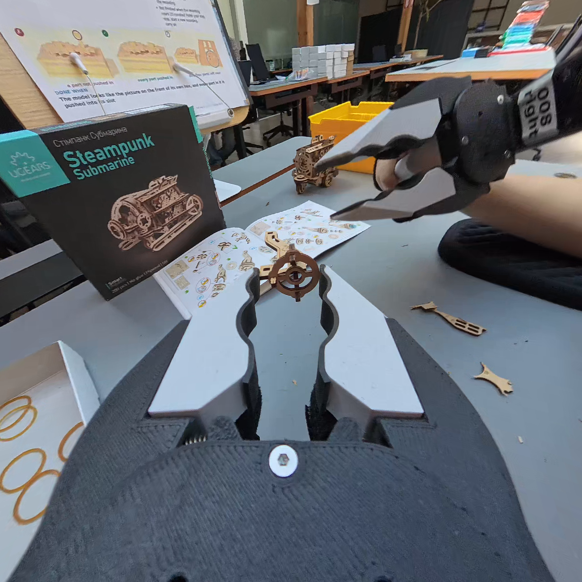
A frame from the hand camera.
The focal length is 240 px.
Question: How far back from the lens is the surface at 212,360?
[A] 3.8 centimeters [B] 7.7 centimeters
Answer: B

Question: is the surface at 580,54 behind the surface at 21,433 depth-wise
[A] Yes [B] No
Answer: B

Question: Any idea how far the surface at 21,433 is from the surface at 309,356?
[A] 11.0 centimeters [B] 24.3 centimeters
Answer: B

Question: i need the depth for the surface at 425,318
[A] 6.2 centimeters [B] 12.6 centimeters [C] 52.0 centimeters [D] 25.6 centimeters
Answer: D

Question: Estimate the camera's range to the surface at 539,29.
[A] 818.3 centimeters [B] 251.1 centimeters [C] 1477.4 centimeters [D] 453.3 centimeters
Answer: D

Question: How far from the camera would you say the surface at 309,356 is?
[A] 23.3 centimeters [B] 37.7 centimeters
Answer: A

